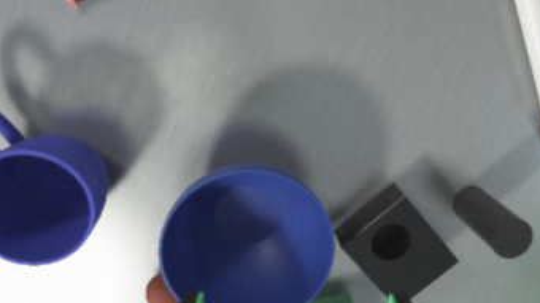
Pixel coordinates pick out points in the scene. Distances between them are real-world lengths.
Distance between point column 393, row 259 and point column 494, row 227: 8.0cm
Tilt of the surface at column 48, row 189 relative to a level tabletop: 0 deg
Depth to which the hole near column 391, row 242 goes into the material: 2.2cm
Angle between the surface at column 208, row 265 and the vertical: 37 deg
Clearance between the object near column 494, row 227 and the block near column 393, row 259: 2.2cm
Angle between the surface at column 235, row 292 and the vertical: 26 deg
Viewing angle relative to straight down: 17 deg
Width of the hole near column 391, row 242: 3.1cm
